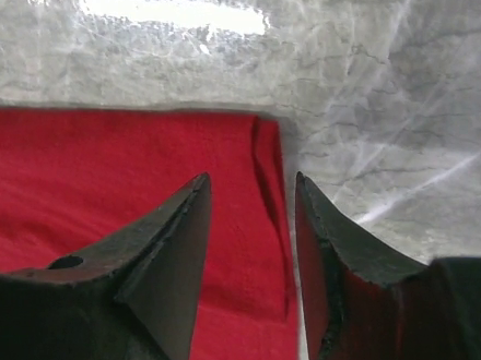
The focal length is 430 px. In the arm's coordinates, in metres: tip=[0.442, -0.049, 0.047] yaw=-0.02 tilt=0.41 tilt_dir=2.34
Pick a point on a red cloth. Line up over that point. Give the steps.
Red cloth: at (15, 188)
Where the gripper would land: (271, 146)
Error right in the image ≈ -0.143 m
Error up in the image ≈ -0.054 m
Image right, in the arm's axes = (cos(yaw), sin(yaw)) = (cos(-0.02), sin(-0.02)) = (1.000, -0.020)
Image up, in the arm's axes = (-sin(yaw), cos(yaw)) = (0.020, 1.000)
Move = error right · image right + error up · image up = -0.143 · (1.000, -0.020) + (-0.054) · (0.020, 1.000) = (-0.144, -0.051) m
Target = tip + move = (0.442, -0.049) + (-0.144, -0.051) = (0.298, -0.100) m
Length of the move = √((-0.144)² + (-0.051)²) = 0.153 m
Lined up to begin with (within 0.02 m)? 0.153 ≥ 0.02, so no
